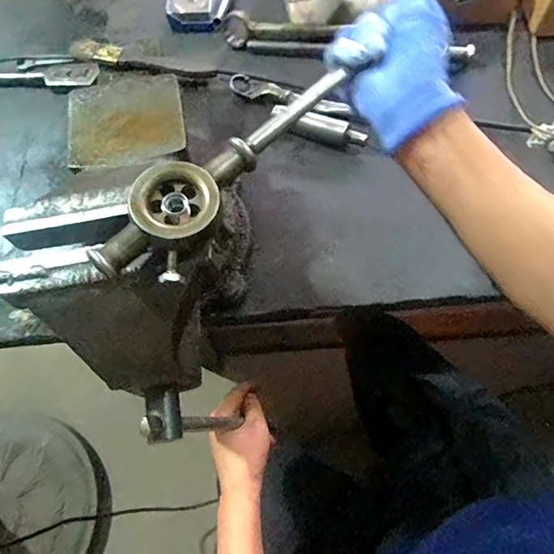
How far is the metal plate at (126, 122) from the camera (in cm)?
42.9
